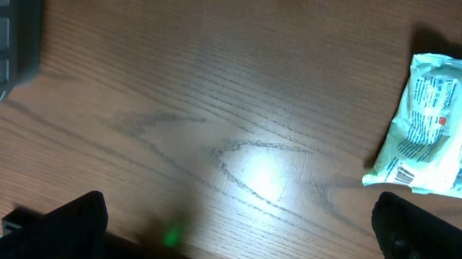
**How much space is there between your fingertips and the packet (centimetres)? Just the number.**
19.5

